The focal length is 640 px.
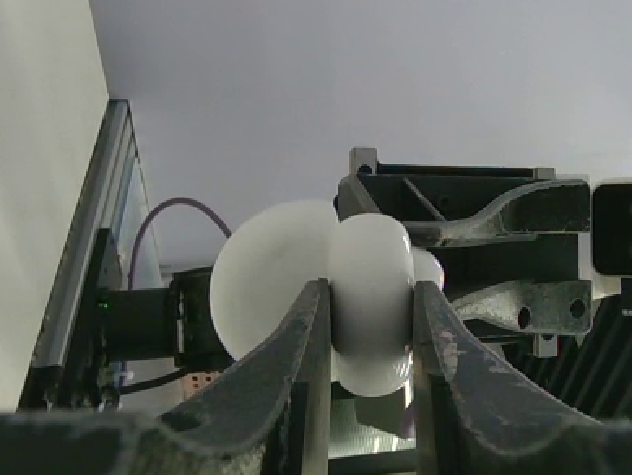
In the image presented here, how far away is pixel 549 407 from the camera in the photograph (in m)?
0.075

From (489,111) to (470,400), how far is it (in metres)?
0.816

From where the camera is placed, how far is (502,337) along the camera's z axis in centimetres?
25.1

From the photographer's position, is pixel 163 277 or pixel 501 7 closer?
pixel 501 7

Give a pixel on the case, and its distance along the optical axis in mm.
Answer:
[376, 277], 139 mm

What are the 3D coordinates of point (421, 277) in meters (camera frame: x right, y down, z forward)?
(0.027, 0.010, 0.162)

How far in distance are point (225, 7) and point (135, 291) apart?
33.6cm

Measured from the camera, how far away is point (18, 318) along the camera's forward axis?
1.412 ft

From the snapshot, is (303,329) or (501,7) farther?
(501,7)

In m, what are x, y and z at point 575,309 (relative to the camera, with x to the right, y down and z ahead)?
(0.105, 0.029, 0.248)

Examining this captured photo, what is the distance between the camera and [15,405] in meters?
0.420

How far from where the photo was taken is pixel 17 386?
42.4cm

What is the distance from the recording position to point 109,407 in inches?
23.15

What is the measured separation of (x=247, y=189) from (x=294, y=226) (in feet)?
2.447

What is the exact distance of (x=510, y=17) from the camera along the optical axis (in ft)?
2.444

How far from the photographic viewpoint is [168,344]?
56.4 centimetres

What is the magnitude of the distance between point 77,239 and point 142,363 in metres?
0.159
